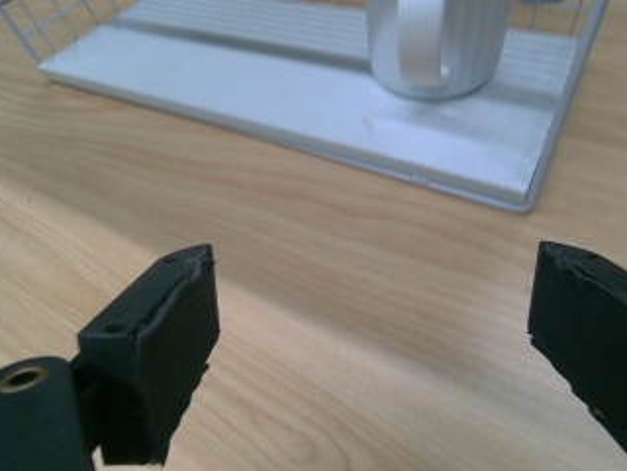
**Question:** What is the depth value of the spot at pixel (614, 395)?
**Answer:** 70 mm.

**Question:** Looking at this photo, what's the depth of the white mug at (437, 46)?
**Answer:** 188 mm.

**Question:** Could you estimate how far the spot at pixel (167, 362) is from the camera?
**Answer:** 74 mm.

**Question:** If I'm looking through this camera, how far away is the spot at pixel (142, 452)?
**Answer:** 69 mm.

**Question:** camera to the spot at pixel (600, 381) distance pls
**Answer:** 73 mm.

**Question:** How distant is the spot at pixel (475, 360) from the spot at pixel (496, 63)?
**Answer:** 181 mm.

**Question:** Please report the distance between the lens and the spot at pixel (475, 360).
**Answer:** 171 mm.

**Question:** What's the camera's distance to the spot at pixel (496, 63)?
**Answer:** 252 mm.

